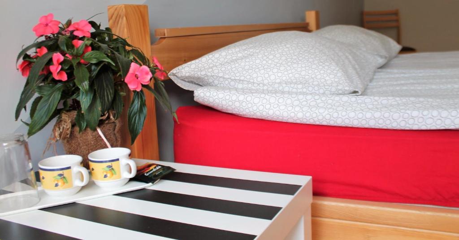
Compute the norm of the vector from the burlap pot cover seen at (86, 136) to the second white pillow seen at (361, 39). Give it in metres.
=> 1.223 m
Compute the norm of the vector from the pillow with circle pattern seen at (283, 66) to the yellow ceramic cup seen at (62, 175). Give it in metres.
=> 0.642 m
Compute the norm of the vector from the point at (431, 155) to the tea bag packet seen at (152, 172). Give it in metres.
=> 0.599 m
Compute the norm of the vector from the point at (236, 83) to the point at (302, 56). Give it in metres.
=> 0.183 m
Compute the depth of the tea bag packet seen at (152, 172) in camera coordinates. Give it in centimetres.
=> 139.8 cm
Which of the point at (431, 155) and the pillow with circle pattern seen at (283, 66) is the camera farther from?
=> the pillow with circle pattern seen at (283, 66)
